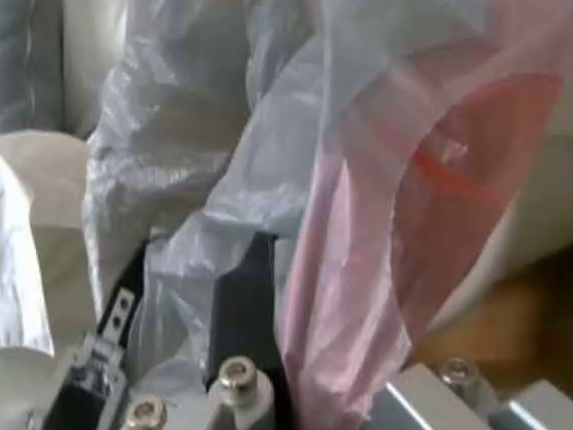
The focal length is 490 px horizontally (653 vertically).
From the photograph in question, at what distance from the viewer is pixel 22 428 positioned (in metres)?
0.42

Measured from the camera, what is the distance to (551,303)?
0.59 metres

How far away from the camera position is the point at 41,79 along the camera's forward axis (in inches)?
25.13

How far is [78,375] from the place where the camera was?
0.765ft

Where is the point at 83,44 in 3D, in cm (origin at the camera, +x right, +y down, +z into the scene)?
(-30.1, -18.9, 69.2)

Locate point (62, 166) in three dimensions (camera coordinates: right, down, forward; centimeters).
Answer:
(-20.6, -3.3, 43.1)

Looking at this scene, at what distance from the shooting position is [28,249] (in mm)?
370

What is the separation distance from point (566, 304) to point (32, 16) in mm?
726

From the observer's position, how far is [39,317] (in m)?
0.38

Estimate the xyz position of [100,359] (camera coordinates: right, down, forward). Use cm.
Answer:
(-9.4, 5.5, 24.2)

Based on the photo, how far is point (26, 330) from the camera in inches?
15.58

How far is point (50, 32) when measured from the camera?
66.4 cm

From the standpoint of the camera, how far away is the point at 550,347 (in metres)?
0.57
